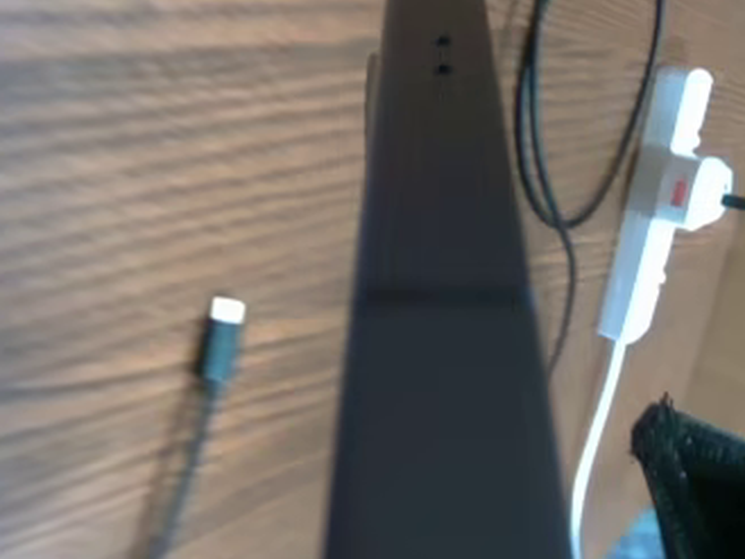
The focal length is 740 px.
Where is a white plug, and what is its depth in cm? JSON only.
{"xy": [682, 179], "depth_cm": 50.4}
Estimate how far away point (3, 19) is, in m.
0.166
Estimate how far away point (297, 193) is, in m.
0.261
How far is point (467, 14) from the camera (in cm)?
10.8
